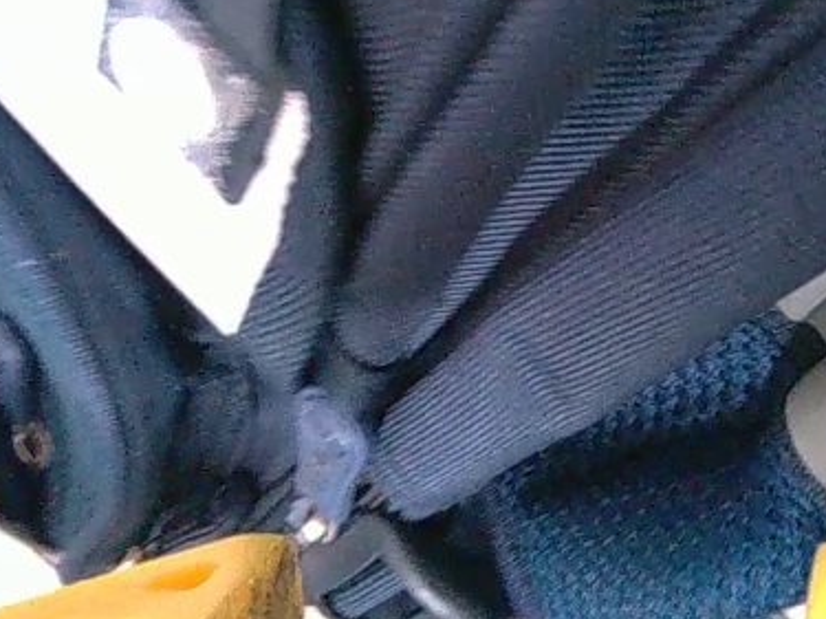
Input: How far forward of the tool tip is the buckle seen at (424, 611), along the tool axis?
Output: 1.5 inches
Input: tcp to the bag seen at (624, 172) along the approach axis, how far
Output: 0.4 inches
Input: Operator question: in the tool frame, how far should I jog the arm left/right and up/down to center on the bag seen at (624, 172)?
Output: right by 0.2 inches / up by 1.7 inches
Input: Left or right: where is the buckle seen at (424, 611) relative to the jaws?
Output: left
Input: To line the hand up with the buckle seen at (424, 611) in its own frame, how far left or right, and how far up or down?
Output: left by 0.9 inches / down by 1.8 inches
